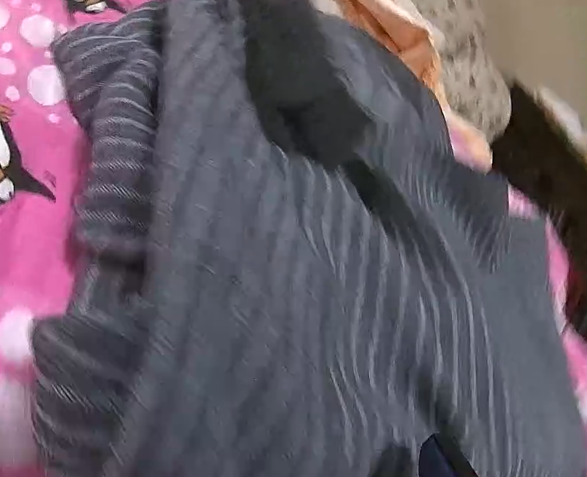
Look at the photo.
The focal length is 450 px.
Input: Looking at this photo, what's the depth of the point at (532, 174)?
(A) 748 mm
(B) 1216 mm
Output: B
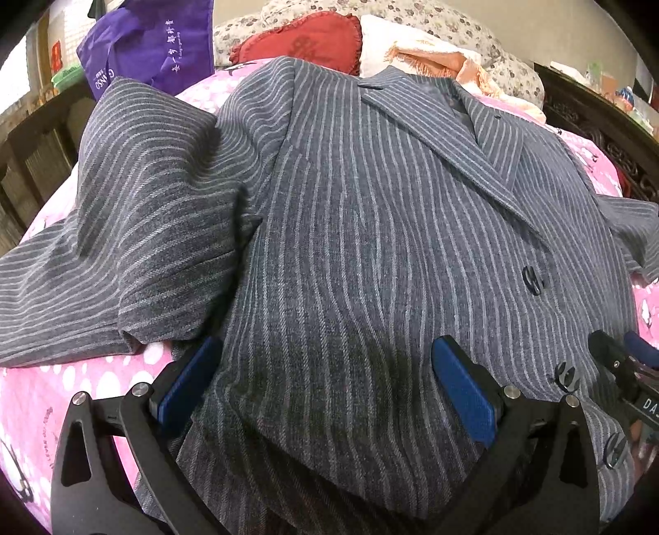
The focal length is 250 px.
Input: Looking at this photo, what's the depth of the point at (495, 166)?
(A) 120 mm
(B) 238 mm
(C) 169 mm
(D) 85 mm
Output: C
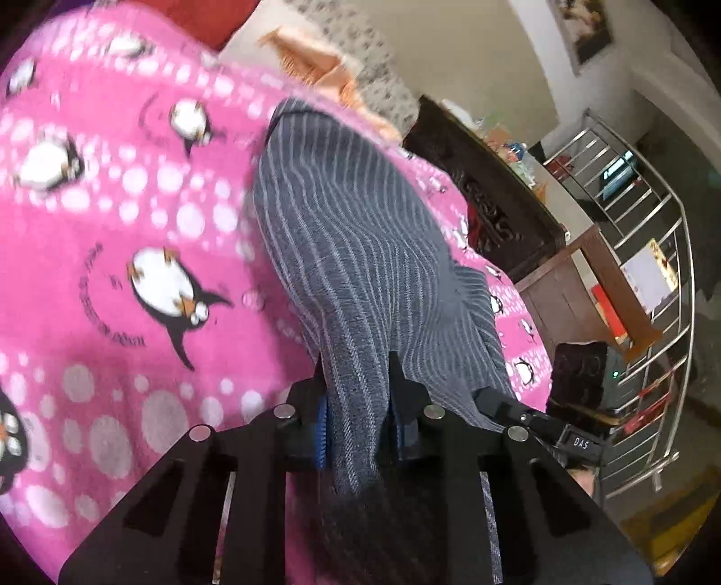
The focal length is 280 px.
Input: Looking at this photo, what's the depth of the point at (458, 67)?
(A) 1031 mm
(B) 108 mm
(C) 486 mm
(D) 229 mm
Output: A
